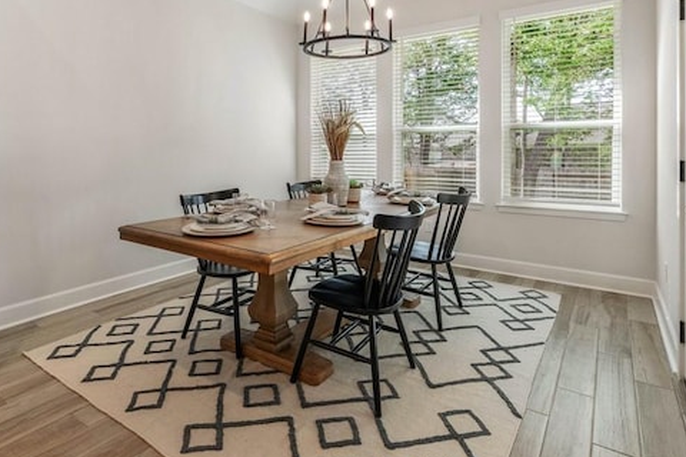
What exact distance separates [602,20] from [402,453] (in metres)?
3.92

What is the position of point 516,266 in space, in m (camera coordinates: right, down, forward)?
(1.64, 0.35, 4.50)

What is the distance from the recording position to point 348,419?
2.03 meters

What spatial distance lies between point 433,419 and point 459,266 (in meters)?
2.85

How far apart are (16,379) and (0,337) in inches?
27.9

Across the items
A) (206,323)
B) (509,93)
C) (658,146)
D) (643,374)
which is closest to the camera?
(643,374)

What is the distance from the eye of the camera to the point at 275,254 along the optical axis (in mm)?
1743

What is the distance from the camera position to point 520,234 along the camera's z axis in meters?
4.47

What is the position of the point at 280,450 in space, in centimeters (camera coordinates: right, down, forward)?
(-25, 87, 181)

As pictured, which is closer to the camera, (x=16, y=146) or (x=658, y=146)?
(x=16, y=146)

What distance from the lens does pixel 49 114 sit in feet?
10.1

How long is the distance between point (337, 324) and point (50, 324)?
2051 millimetres

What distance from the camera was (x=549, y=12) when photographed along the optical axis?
4111 mm

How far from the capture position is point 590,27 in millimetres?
4001

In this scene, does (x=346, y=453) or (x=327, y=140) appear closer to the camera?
(x=346, y=453)

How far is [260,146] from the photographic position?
201 inches

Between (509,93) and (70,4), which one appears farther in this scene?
(509,93)

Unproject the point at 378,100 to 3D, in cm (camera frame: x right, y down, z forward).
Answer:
(38, -145, 510)

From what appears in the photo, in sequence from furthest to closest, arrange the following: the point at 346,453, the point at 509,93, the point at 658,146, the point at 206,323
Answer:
1. the point at 509,93
2. the point at 658,146
3. the point at 206,323
4. the point at 346,453

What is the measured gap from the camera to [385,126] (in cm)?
508

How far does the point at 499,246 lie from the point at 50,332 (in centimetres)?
389

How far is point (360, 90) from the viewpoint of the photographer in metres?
5.24

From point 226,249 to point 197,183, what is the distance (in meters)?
2.72
